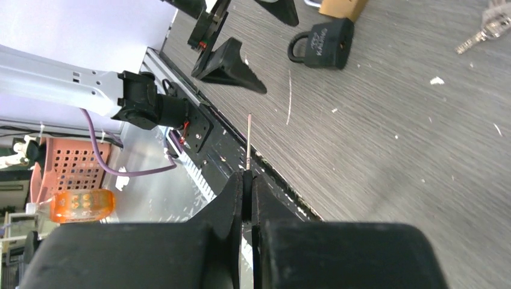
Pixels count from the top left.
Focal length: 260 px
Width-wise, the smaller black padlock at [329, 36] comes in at 5.4 cm.
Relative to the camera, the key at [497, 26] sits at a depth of 21.8 cm.
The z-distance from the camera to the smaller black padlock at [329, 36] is 30.2 cm.
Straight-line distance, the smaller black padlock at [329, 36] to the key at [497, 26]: 14.7 cm.
